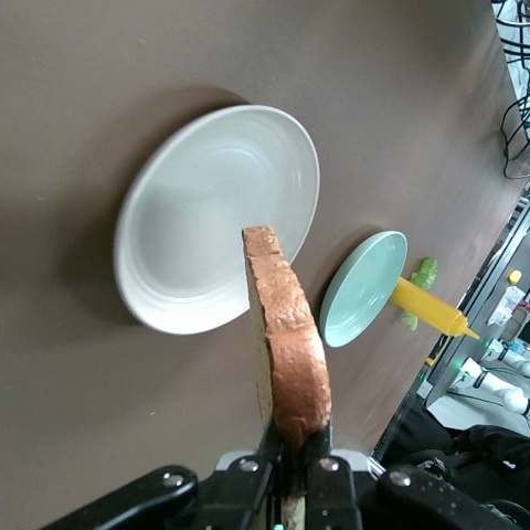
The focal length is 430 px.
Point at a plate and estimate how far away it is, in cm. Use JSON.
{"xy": [240, 168], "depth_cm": 33.9}
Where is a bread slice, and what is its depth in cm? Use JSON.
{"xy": [294, 378], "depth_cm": 13.1}
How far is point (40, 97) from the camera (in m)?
0.218
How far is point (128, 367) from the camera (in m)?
0.368
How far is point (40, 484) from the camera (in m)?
0.355
